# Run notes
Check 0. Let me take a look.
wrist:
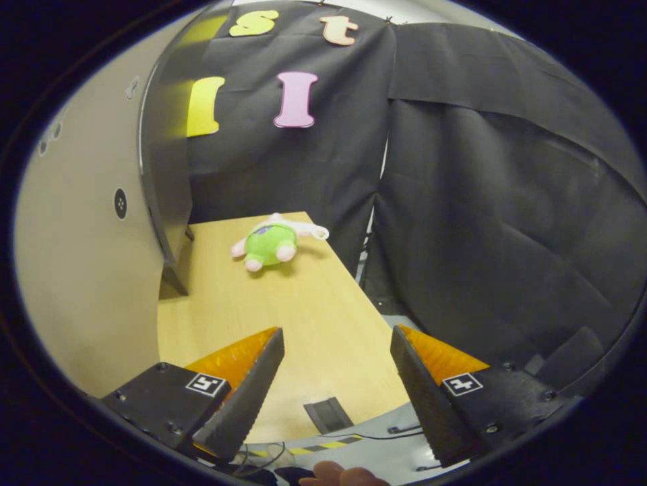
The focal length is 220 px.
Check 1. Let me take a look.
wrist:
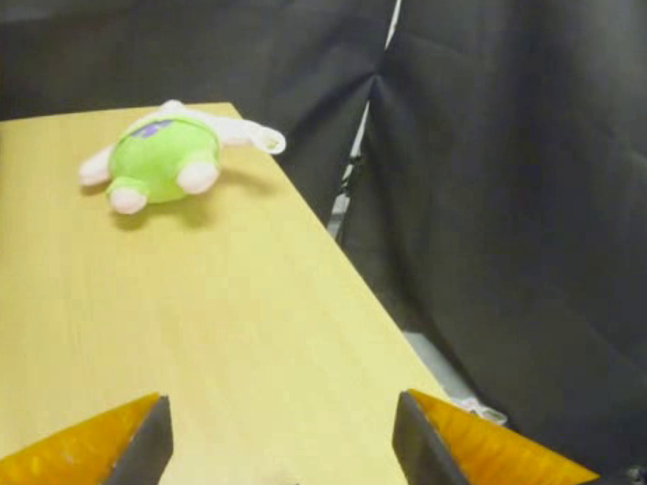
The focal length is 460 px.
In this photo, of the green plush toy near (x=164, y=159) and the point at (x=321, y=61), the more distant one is the point at (x=321, y=61).
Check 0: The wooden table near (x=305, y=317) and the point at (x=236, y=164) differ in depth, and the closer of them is the wooden table near (x=305, y=317).
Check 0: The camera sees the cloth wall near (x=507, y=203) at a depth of 0.52 meters.
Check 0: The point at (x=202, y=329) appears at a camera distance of 0.36 meters.
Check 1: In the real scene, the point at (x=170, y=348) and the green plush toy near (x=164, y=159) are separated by 0.22 meters, point to point.
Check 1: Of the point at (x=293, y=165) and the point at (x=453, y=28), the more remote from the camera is the point at (x=293, y=165).
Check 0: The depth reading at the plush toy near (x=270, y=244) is 0.47 meters.
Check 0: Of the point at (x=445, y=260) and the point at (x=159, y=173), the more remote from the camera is the point at (x=445, y=260).
